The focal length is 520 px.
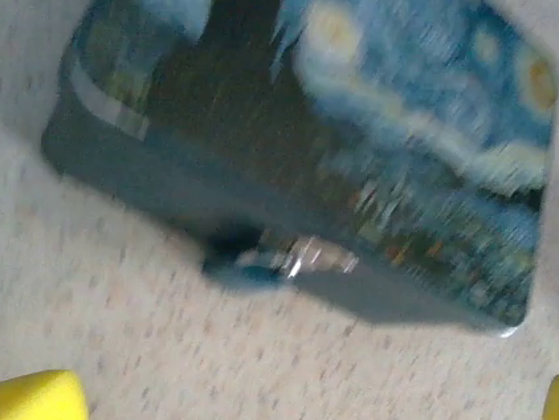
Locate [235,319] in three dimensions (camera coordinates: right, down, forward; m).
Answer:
(-0.018, 0.044, 0.208)

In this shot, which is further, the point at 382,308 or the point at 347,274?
the point at 382,308

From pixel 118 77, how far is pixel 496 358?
25.2cm

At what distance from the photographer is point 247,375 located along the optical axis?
207 millimetres

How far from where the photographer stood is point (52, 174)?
183 mm

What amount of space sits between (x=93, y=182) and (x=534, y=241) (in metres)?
0.16

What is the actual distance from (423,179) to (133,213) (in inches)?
4.17

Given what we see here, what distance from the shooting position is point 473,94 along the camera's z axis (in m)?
0.19

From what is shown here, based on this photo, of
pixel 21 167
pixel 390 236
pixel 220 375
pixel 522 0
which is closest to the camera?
pixel 390 236

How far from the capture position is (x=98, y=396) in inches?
7.02

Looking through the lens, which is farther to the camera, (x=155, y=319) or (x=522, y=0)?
(x=522, y=0)

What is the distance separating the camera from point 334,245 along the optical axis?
15.3 centimetres

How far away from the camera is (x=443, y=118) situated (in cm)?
17.9

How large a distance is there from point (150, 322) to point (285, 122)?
9.4 centimetres

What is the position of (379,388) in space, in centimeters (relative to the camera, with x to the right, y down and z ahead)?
(4.7, 8.4, 23.9)

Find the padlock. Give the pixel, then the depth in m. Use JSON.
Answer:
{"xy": [266, 259], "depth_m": 0.175}

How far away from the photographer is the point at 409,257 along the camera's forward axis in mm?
160

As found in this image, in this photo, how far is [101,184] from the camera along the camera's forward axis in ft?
0.59
